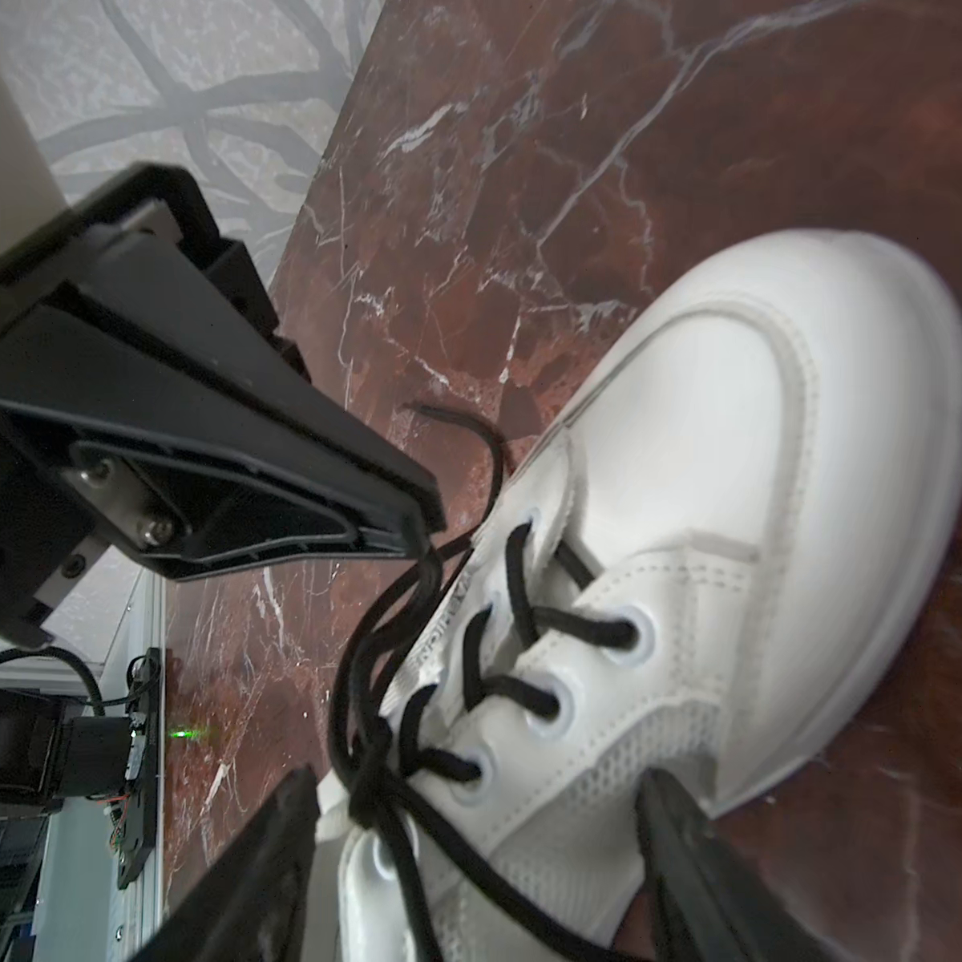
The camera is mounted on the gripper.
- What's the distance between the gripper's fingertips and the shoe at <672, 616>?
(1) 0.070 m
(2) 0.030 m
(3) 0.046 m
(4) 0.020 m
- (3) 0.046 m
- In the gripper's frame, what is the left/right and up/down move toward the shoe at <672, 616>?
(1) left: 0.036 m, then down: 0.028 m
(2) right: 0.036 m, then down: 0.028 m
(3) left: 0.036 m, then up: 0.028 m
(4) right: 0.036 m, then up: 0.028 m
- (4) right: 0.036 m, then up: 0.028 m
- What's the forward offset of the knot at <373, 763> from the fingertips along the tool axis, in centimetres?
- 0.9 cm
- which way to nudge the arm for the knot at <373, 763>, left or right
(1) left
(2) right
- (1) left
